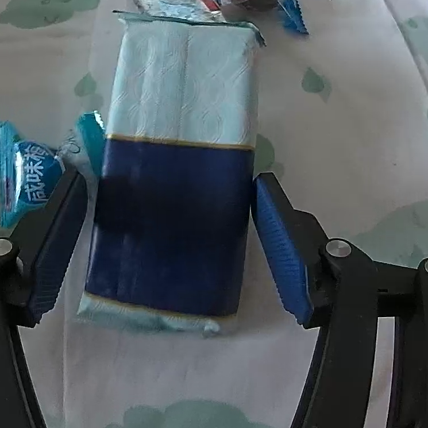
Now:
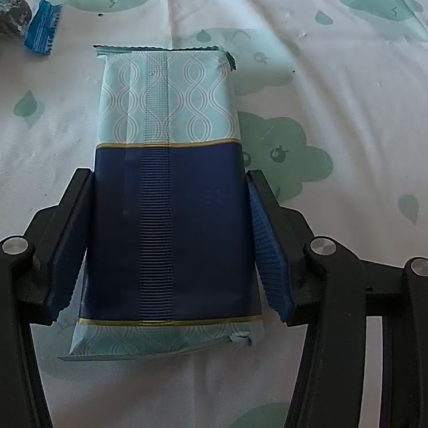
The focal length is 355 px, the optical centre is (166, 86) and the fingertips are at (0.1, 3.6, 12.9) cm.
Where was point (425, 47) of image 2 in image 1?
out of view
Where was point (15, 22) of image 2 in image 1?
[276, 1]
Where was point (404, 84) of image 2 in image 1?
out of view
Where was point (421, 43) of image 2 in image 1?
out of view
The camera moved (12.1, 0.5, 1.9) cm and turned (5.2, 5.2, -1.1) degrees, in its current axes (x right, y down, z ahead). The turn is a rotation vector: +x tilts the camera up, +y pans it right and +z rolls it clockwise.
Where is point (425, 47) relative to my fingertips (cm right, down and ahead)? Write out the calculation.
Match in image 1: out of view, so can't triangulate
Depth ≈ 18.0 cm
Right of the camera ≈ 16.4 cm
Down from the camera ≈ -2.5 cm
From the fingertips = (right, down, depth) - fingertips = (16.4, -2.5, 18.0) - (0.1, 3.6, 12.9) = (16.3, -6.1, 5.1) cm
Would the fingertips close on that exact spot? no
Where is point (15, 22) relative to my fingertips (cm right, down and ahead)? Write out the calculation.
Match in image 1: (276, 1)
Lens distortion: too large to triangulate
Depth ≈ 16.9 cm
Right of the camera ≈ -7.8 cm
Down from the camera ≈ -3.3 cm
From the fingertips = (right, down, depth) - fingertips = (-7.8, -3.3, 16.9) - (0.1, 3.6, 12.9) = (-7.9, -6.9, 4.0) cm
Would the fingertips close on that exact spot? no
